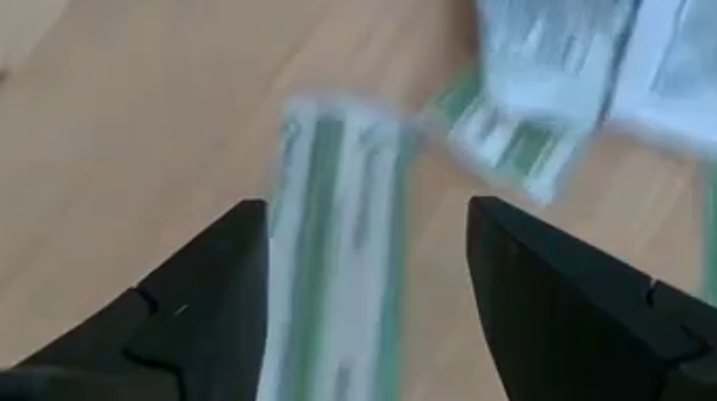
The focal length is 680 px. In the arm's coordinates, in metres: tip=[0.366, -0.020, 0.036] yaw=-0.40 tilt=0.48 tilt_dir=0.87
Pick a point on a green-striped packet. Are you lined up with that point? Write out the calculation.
Green-striped packet: at (519, 151)
Going straight down, the gripper lands at: (319, 208)
Error right in the image ~ 0.044 m
Error up in the image ~ 0.012 m
Image right, in the arm's axes = (cos(yaw), sin(yaw)) = (cos(-0.40), sin(-0.40)) = (0.921, -0.389)
Image up, in the arm's axes = (-sin(yaw), cos(yaw)) = (0.389, 0.921)
Move = error right * image right + error up * image up = 0.044 * (0.921, -0.389) + 0.012 * (0.389, 0.921) = (0.045, -0.006) m
Goal = tip + move = (0.366, -0.020) + (0.045, -0.006) = (0.411, -0.026) m
Length of the move = sqrt(0.045**2 + (-0.006)**2) = 0.045 m
Lined up (within 0.02 m)? 0.045 >= 0.02, so no
